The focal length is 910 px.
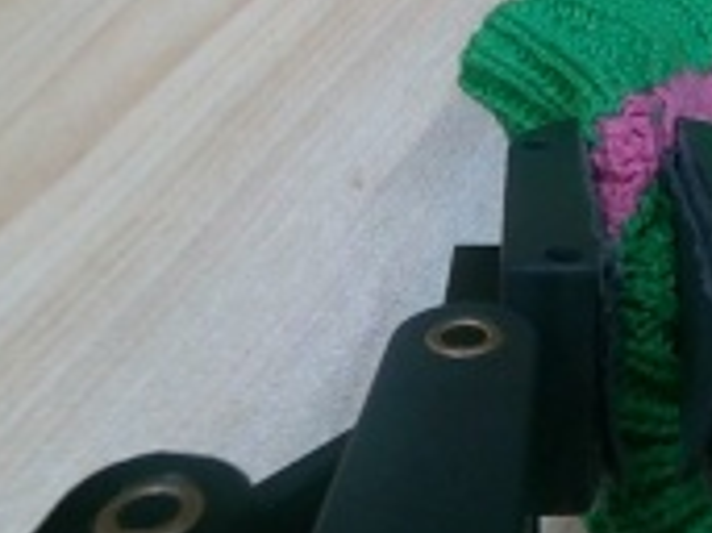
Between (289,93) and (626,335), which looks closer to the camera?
(626,335)

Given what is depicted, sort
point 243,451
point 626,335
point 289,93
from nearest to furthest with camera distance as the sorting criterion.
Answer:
point 626,335 < point 243,451 < point 289,93

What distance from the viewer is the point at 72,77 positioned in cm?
16.8

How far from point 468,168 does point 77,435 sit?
0.224 feet

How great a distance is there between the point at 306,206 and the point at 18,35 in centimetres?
6.6

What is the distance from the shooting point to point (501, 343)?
0.07 metres

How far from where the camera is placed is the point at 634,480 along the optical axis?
0.09 m

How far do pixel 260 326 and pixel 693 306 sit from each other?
72mm

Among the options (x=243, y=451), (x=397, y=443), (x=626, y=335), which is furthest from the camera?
(x=243, y=451)

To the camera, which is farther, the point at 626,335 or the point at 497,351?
the point at 626,335

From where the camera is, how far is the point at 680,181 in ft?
0.31

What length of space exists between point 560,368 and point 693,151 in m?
0.03

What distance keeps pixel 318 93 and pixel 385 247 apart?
0.03 m

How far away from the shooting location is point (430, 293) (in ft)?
0.45

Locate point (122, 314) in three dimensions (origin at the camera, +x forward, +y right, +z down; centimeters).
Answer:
(14.7, -3.4, 0.7)

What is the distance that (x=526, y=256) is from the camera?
8.1 cm

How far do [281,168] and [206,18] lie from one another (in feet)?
0.12

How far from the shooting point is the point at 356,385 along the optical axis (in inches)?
5.26

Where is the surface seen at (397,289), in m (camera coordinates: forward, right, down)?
(0.138, 0.007, 0.003)

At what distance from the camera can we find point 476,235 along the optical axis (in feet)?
0.45

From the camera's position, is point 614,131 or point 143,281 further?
point 143,281

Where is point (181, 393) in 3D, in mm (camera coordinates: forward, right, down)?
(139, -24, 18)

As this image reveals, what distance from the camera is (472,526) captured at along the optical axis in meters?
0.06
